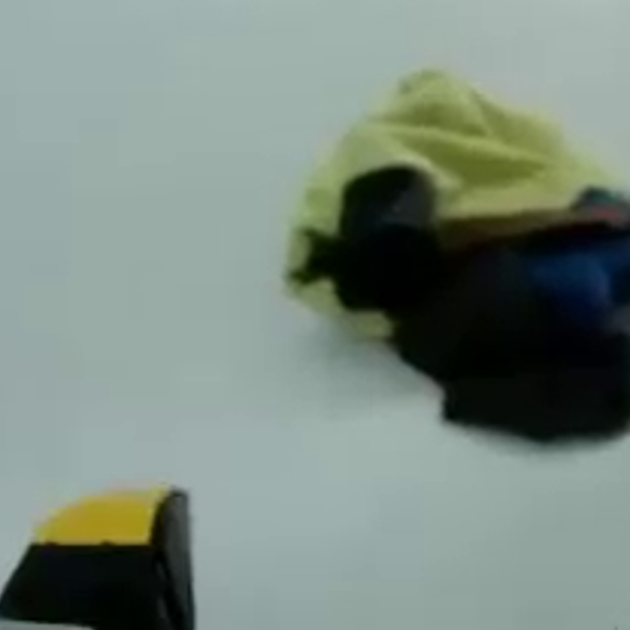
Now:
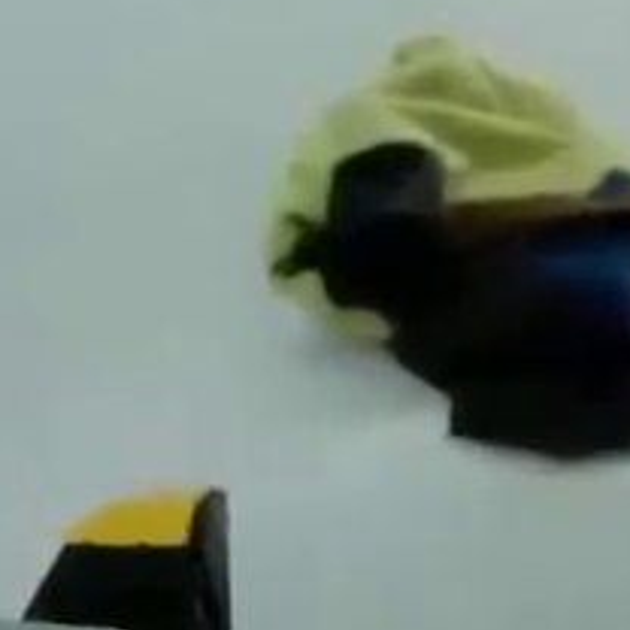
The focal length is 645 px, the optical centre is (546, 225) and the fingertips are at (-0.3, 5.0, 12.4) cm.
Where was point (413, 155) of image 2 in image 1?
[406, 177]
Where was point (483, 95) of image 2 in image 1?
[474, 123]
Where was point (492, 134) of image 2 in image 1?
[481, 157]
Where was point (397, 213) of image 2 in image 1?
[391, 225]
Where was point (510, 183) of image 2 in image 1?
[497, 200]
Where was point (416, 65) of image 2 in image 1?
[416, 97]
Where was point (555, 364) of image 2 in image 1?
[536, 359]
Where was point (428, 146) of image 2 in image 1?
[422, 169]
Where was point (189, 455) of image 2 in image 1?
[188, 450]
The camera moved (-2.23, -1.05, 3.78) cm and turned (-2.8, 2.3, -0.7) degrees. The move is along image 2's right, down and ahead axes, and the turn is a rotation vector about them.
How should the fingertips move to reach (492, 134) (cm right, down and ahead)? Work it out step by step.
Same point in image 1: (481, 157)
Lens distortion: small
Without the rotation = (481, 157) rotated by (2.8, -2.3, 0.7) degrees = (455, 124)
Shift in x = 455 - 492 = -37 px
Pixels from centre = 455 - 546 = -91 px
Depth = (focal length * move right - pixels from centre * move ahead) / shift = (645 * (-2.23) - (-91) * 3.78) / (-37) = (-1438.35 - (-343.98)) / (-37) = -1094.37 / (-37) = 29.6 cm
Right of the camera = (x - centre x) * depth / focal length = (492 - 546) * 29.6 / 645 = -2.5 cm
Down from the camera = (y - centre y) * depth / focal length = (134 - 225) * 29.6 / 645 = -4.2 cm
Offset = (right, down, depth) - fingertips = (-2.5, -4.2, 29.6) - (-0.3, 5.0, 12.4) = (-2.2, -9.2, 17.2) cm
Is that point where the fingertips would close? no
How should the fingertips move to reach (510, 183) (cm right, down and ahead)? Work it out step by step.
Same point in image 1: (497, 200)
Lens distortion: small
Without the rotation = (497, 200) rotated by (2.8, -2.3, 0.7) degrees = (471, 167)
Shift in x = 471 - 510 = -39 px
Pixels from centre = 471 - 546 = -75 px
Depth = (focal length * move right - pixels from centre * move ahead) / shift = (645 * (-2.23) - (-75) * 3.78) / (-39) = (-1438.35 - (-283.5)) / (-39) = -1154.85 / (-39) = 29.6 cm
Right of the camera = (x - centre x) * depth / focal length = (510 - 546) * 29.6 / 645 = -1.7 cm
Down from the camera = (y - centre y) * depth / focal length = (183 - 225) * 29.6 / 645 = -1.9 cm
Offset = (right, down, depth) - fingertips = (-1.7, -1.9, 29.6) - (-0.3, 5.0, 12.4) = (-1.4, -6.9, 17.2) cm
Is that point where the fingertips would close? no
